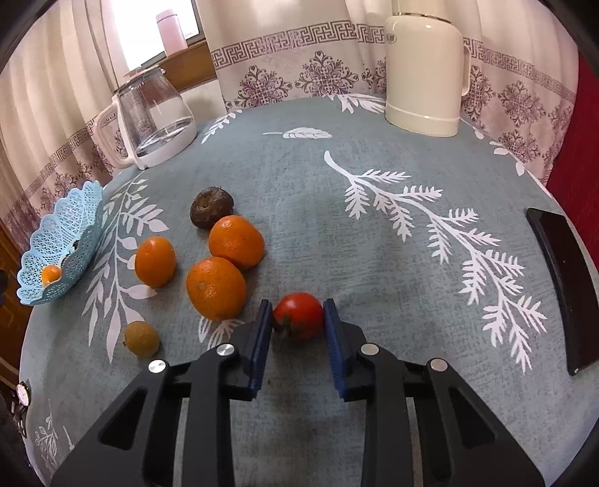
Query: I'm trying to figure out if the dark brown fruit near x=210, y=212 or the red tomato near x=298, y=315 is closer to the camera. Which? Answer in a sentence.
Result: In the depth comparison of the dark brown fruit near x=210, y=212 and the red tomato near x=298, y=315, the closer one is the red tomato.
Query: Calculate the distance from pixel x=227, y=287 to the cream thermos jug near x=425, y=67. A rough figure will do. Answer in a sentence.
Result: From pixel x=227, y=287 to the cream thermos jug near x=425, y=67 it is 337 mm.
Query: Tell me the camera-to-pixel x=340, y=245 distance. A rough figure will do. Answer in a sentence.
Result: Measured from the camera, pixel x=340, y=245 is 162 mm away.
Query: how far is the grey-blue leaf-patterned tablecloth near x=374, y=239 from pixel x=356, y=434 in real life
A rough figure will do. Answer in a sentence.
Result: Pixel x=356, y=434 and the grey-blue leaf-patterned tablecloth near x=374, y=239 sit about 126 mm from each other.
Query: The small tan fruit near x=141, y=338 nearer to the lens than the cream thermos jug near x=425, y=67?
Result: yes
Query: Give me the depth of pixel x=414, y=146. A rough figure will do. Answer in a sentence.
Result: Pixel x=414, y=146 lies at roughly 239 mm from the camera.
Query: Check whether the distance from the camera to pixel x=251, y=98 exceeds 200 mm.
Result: yes
